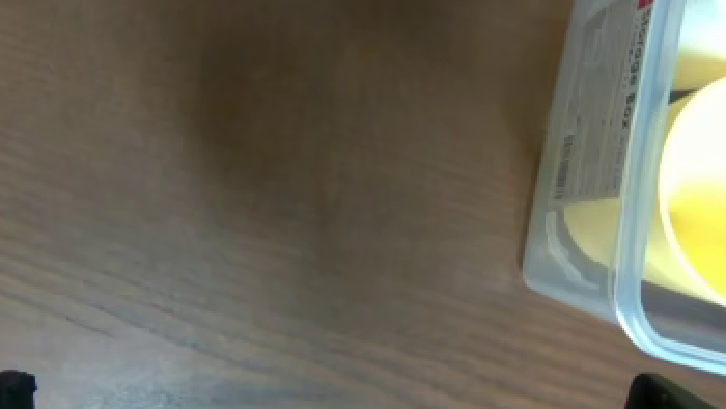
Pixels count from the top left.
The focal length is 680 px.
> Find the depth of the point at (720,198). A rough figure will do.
26 centimetres
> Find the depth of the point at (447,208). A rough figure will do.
29 centimetres
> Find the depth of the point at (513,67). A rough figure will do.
30 centimetres
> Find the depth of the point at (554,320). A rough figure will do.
30 centimetres
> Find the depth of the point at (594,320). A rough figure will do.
30 centimetres
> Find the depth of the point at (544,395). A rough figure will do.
30 centimetres
